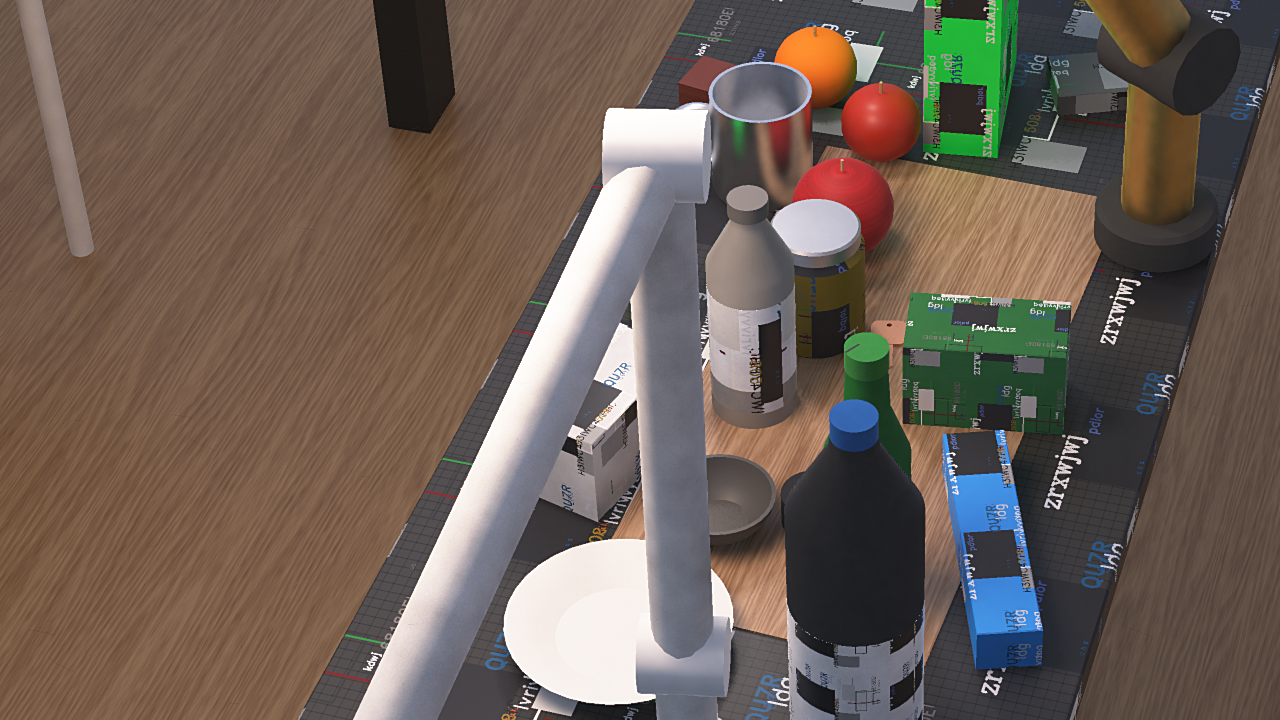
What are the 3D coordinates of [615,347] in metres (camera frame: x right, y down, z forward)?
(-0.018, -0.009, 2.317)

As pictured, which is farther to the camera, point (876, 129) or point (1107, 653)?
point (1107, 653)

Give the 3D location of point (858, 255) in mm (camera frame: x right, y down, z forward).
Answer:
(165, -79, 2367)

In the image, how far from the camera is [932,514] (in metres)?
2.28

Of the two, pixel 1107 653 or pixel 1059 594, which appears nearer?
pixel 1059 594

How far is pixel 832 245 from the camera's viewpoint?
7.706 ft

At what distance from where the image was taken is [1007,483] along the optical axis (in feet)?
7.37

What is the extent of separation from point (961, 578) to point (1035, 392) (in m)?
0.17

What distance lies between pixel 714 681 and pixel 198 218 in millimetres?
1908

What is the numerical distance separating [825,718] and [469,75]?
2061 mm

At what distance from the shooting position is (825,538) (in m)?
1.92

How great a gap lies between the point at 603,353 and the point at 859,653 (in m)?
0.35

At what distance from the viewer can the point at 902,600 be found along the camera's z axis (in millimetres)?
1957

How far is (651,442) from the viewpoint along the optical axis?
1885mm

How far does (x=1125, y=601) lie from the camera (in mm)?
3211

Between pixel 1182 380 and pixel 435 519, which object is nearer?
pixel 435 519

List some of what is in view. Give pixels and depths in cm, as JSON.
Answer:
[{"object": "bottle", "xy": [751, 316], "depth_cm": 228.4}]

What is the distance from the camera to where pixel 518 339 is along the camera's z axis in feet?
8.04
